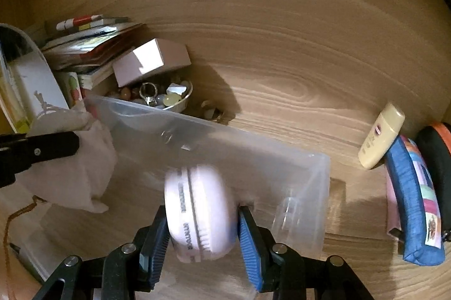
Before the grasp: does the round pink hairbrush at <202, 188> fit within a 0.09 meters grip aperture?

Yes.

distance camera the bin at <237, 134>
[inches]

6

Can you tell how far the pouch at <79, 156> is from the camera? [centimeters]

13

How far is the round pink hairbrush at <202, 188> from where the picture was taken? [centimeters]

10

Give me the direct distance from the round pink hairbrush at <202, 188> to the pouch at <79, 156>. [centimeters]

11

